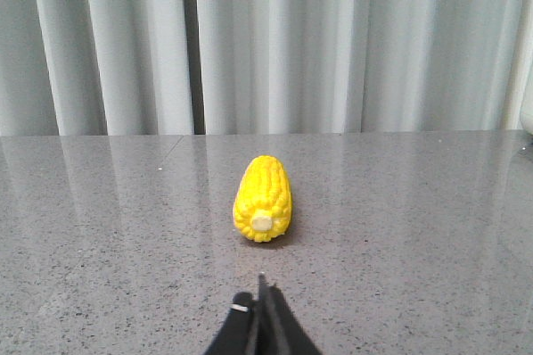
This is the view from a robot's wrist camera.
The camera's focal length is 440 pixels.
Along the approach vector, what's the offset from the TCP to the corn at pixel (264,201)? 0.236 m
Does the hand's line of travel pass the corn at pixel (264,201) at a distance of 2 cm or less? no
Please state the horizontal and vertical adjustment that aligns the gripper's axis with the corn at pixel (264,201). right by 0.005 m, down by 0.052 m
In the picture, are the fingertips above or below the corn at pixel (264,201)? below
